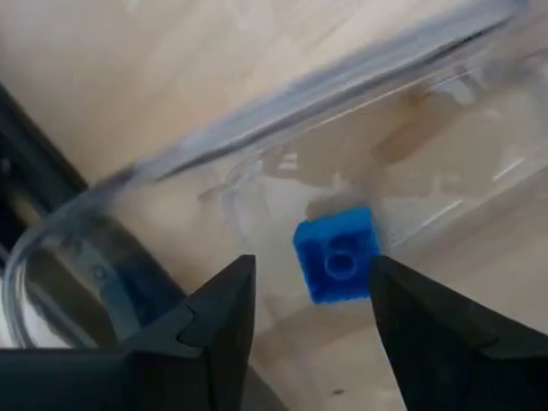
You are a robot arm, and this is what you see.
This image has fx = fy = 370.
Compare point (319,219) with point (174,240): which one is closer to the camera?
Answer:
point (319,219)
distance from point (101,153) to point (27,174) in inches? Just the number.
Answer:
1.4
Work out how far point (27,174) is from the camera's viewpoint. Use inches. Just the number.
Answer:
7.2
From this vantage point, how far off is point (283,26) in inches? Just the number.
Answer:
6.0
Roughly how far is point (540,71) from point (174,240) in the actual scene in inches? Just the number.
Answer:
7.0
